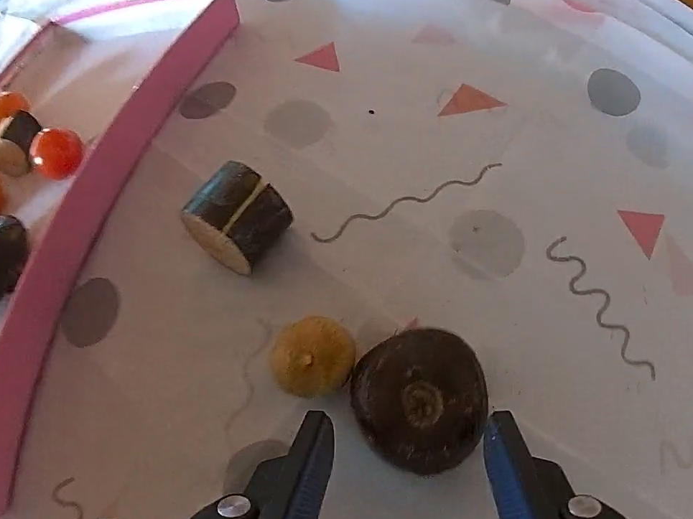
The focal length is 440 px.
Question: Left or right: which way does the small yellow-brown fruit at (314, 354) travel to reach the tray at (80, 249) in this shot?
[A] right [B] left
Answer: B

Question: In the camera view, which way is the small yellow-brown fruit at (314, 354) from the dark round fruit at (418, 400): left or right?
[A] left [B] right
Answer: A

Question: Down or up in the picture: which way must the dark round fruit at (418, 400) go to end up at the tray at (80, 249)?
[A] up [B] down
Answer: A

Question: To reach the small yellow-brown fruit at (314, 354) in this image, which way should the tray at (80, 249) go vertically?
[A] down [B] up
Answer: A

Question: If the gripper fingers can only open to 2 inches, is the small yellow-brown fruit at (314, 354) too wide to fit between them?
[A] No [B] Yes
Answer: A

